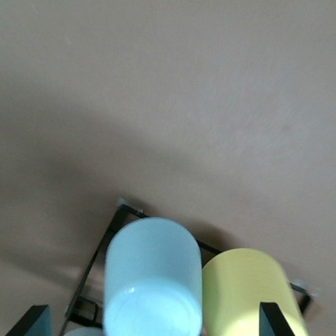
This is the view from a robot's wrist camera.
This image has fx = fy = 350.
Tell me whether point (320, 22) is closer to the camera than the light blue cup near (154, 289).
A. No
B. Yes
A
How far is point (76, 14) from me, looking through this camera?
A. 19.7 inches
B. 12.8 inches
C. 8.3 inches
B
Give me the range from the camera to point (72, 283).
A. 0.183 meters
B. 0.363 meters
B
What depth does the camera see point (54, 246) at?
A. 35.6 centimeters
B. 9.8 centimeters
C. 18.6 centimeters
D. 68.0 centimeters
A
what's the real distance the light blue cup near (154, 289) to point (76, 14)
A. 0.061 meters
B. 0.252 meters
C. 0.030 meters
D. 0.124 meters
B
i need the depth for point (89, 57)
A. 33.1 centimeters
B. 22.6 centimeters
A
